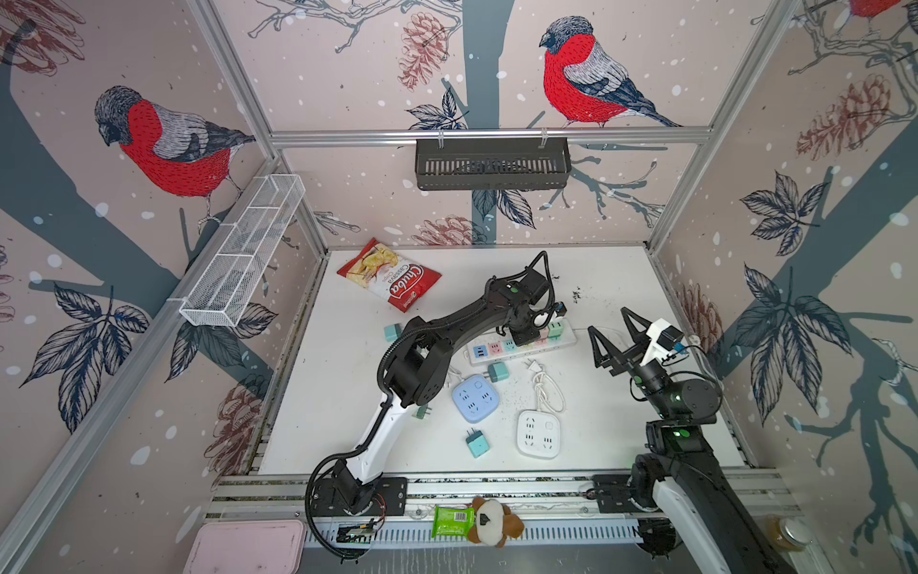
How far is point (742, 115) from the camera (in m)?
0.870
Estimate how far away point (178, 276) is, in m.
0.682
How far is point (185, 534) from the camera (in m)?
0.682
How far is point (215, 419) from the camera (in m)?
0.775
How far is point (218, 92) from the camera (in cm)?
78.9
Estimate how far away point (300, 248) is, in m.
1.148
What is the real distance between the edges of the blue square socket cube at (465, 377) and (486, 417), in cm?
11.0
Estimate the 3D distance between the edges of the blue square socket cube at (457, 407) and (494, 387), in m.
0.105
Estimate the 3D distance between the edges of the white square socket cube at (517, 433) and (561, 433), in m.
0.103
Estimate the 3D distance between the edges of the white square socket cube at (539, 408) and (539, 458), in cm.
10.8
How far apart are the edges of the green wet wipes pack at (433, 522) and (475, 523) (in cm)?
8.5
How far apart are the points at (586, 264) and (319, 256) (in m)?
0.953
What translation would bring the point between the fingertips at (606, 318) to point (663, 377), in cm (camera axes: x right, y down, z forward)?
7.6, 10.0, -6.9
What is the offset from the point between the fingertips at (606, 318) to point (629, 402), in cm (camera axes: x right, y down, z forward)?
4.5, 17.0, -0.2
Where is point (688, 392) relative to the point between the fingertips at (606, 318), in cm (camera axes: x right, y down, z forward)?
7.3, 10.2, -14.7
